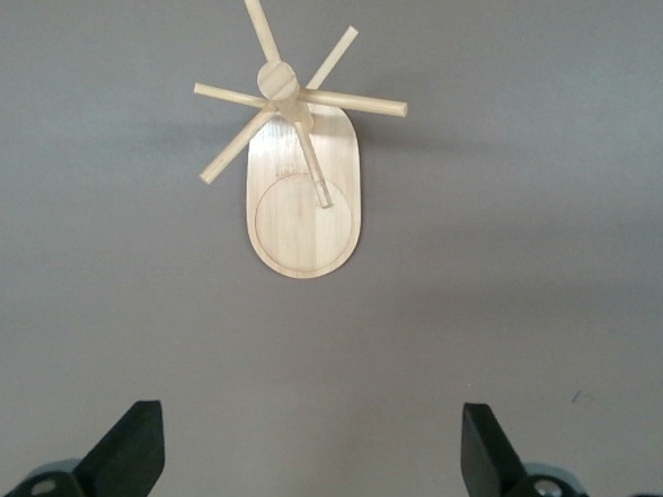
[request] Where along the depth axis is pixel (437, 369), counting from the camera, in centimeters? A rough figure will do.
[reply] roughly 66 cm
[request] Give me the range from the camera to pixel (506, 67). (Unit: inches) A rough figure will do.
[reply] roughly 24 in
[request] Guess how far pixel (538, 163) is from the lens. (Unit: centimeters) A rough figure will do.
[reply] roughly 62 cm
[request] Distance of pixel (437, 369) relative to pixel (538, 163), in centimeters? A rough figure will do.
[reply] roughly 29 cm
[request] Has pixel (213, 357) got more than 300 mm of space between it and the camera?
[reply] yes
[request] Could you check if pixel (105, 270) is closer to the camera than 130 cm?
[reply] yes
